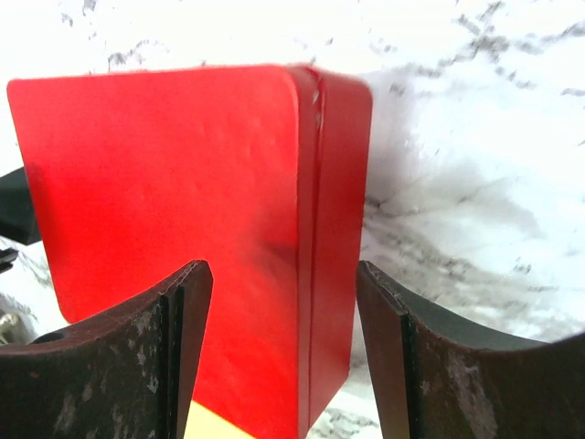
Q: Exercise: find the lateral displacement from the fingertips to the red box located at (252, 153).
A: About 1.2 centimeters to the left.
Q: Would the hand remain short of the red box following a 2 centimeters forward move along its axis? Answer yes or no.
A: yes
